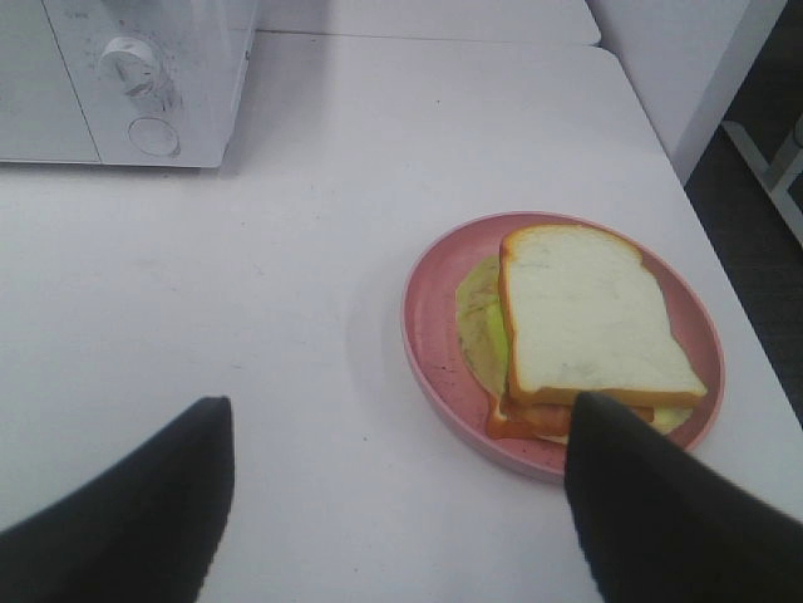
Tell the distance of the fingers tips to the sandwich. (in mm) 285
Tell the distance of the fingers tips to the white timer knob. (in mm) 384
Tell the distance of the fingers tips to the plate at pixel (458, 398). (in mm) 286
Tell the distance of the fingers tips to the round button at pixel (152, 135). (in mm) 427
